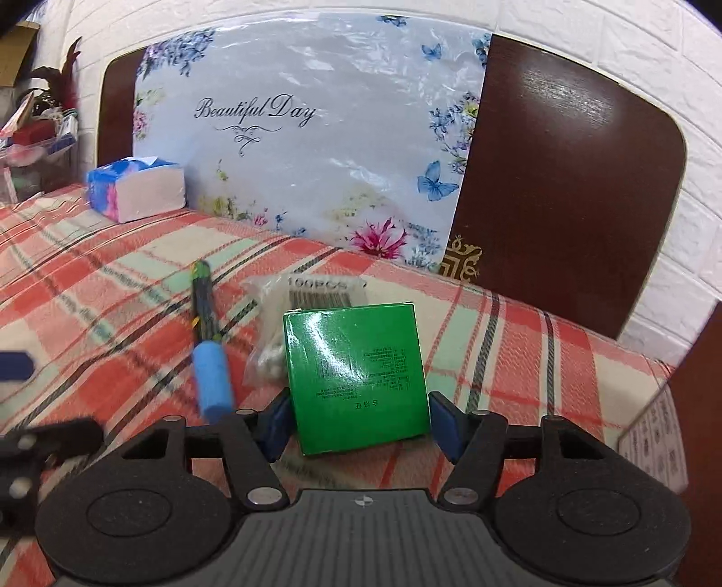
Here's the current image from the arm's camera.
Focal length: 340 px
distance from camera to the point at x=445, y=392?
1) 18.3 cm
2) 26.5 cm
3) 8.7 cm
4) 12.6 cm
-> 1)
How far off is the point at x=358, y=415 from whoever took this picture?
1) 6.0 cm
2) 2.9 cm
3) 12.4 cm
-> 3)
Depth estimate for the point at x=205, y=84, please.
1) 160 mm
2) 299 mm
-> 2)
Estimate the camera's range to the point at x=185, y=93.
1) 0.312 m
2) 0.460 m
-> 1)
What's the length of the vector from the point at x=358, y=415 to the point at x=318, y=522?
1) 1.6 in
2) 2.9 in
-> 2)
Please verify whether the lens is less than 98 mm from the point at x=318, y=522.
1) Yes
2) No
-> 1)
